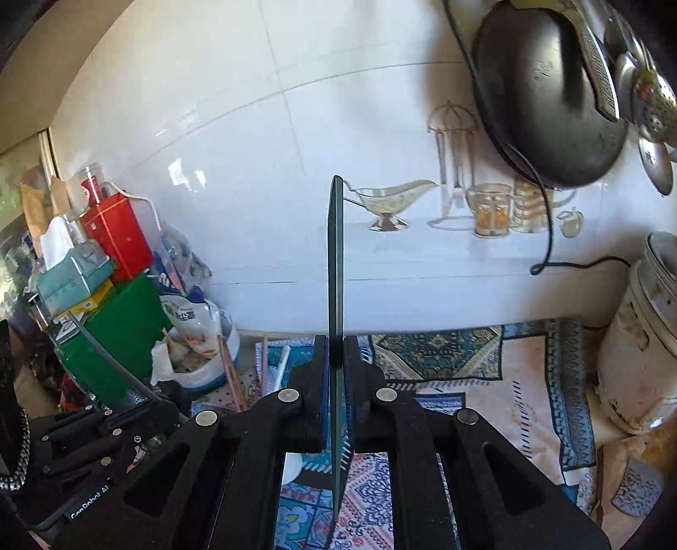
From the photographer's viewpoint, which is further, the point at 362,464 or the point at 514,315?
the point at 514,315

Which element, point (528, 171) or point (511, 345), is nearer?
point (528, 171)

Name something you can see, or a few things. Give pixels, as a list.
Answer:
- thin flat dark utensil handle (337,271)

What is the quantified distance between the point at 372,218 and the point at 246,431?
31.7 centimetres

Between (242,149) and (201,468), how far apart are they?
37.4 cm

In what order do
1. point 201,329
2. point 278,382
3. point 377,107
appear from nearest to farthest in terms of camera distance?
point 377,107 < point 201,329 < point 278,382

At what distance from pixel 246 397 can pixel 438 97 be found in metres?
0.564

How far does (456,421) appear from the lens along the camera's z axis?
0.210 ft

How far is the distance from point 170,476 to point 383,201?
0.337 m

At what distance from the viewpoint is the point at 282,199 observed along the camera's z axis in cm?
35.8

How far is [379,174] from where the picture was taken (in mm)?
303

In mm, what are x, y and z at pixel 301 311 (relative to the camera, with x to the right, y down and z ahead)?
(-54, 58, 480)

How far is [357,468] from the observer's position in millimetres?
308

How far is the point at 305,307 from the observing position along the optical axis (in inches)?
18.56

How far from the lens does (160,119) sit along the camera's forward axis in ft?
1.027

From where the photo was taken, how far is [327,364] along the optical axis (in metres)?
0.098

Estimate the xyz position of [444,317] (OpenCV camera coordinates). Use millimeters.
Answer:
(189, 62, 404)

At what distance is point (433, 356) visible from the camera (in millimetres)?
435
